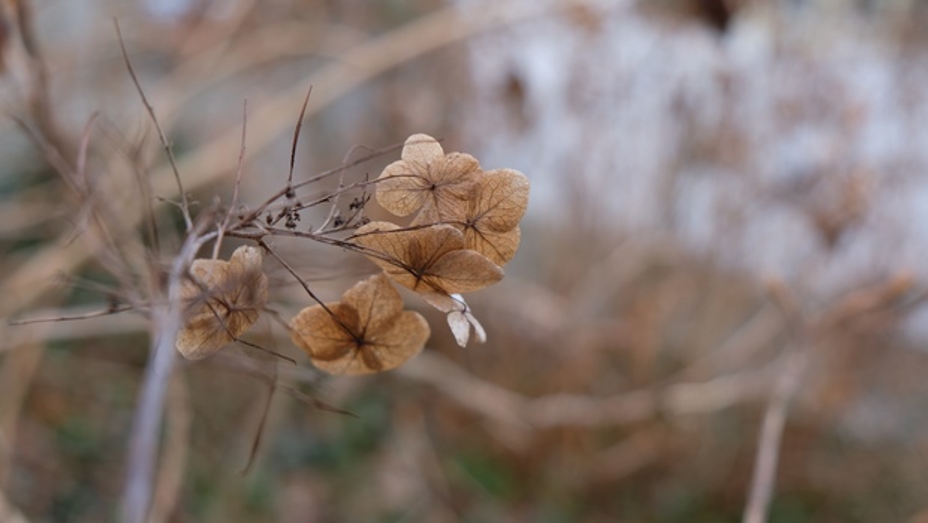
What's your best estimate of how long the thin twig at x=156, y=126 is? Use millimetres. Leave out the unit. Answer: 47
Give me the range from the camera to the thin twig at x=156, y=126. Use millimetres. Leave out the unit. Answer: 305
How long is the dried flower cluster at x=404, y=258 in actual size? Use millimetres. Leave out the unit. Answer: 79
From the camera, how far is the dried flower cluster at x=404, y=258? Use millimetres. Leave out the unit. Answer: 303
